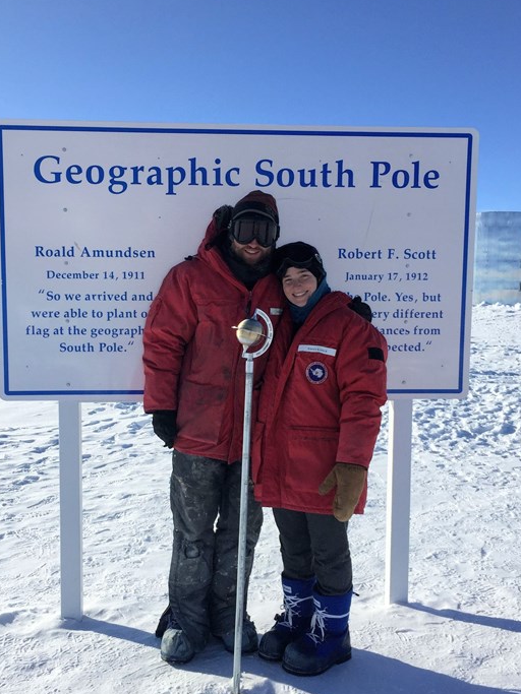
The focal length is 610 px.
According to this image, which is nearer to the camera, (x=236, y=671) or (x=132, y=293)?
(x=236, y=671)

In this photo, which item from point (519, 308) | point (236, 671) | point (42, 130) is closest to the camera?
point (236, 671)

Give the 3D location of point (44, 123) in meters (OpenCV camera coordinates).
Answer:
(-0.94, -0.97, 2.67)

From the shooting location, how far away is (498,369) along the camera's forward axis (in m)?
8.89

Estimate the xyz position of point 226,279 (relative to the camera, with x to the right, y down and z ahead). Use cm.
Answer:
(-14, -26, 243)

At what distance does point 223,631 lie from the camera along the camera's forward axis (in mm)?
2561

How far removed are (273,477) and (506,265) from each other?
78.6 ft

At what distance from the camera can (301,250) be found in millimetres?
2299

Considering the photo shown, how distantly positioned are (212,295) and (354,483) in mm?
911

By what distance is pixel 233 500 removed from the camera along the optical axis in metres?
2.55

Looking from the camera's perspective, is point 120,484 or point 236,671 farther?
point 120,484

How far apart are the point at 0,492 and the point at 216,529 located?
2536 millimetres

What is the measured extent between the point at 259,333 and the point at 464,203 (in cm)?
143

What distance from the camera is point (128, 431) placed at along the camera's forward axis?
6.24 metres

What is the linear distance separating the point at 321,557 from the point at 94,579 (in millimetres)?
1461

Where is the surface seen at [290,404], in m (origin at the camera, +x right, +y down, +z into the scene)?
(0.11, 0.22, 2.30)

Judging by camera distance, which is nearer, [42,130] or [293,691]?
[293,691]

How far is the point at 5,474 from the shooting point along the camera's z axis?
16.0 ft

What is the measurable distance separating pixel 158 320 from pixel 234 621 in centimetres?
133

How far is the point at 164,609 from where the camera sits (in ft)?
9.41

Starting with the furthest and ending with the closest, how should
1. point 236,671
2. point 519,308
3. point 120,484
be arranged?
point 519,308 > point 120,484 > point 236,671

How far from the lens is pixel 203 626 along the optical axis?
8.35 feet

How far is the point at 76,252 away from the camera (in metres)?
2.75
